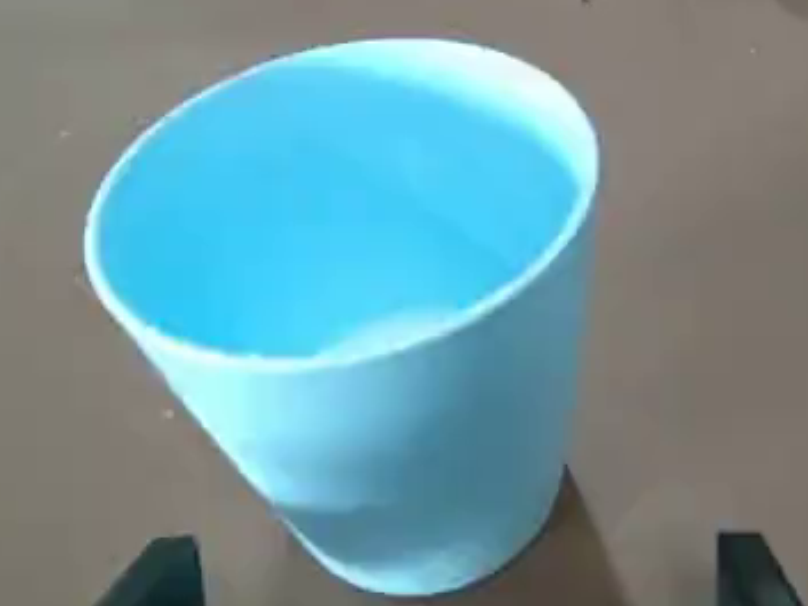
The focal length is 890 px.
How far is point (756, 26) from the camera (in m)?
0.314
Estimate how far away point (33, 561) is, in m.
0.182
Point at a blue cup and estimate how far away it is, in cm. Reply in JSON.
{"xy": [337, 248], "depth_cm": 17.5}
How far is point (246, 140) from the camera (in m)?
0.154
